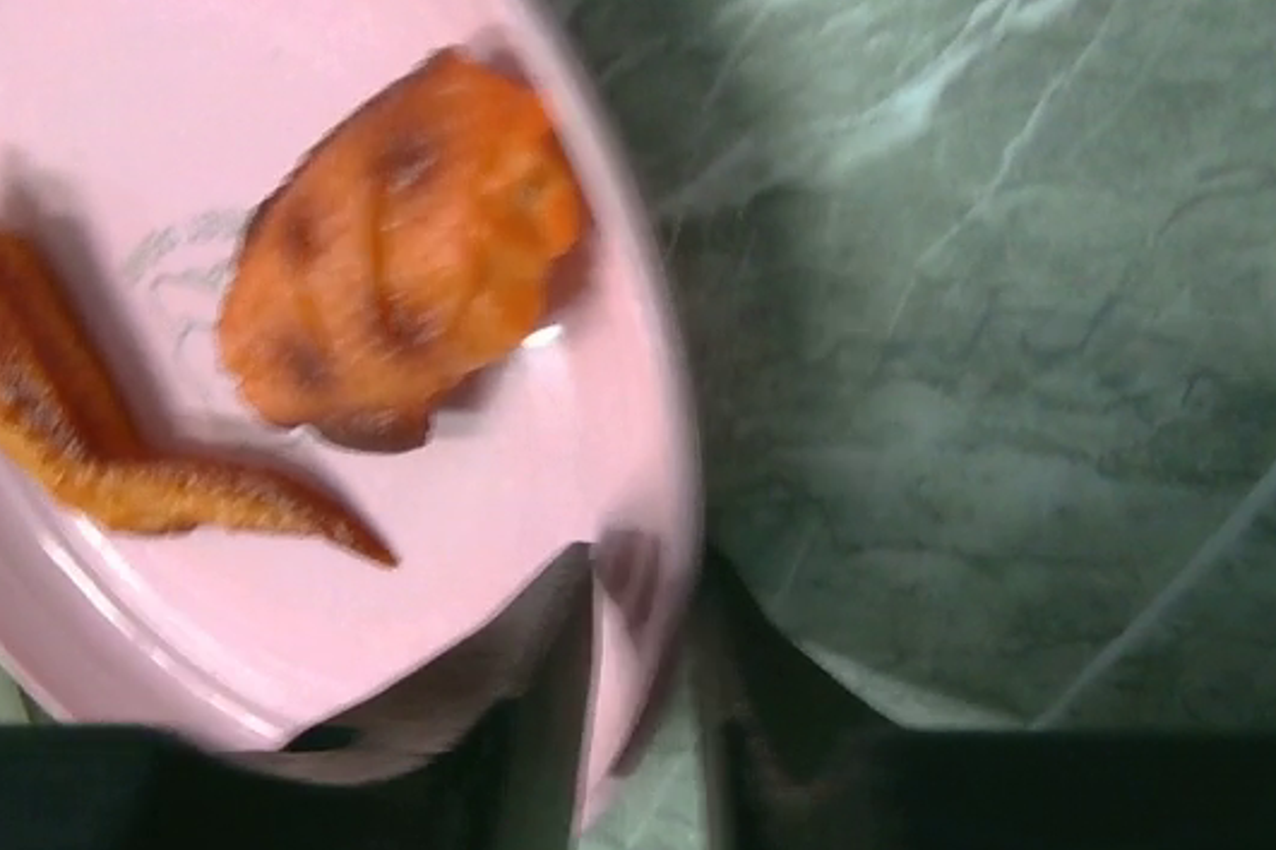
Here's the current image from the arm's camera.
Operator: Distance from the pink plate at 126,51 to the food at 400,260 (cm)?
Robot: 7.4 cm
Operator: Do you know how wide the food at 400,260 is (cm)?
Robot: 3.8 cm
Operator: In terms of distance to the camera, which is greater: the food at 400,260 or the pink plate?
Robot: the pink plate
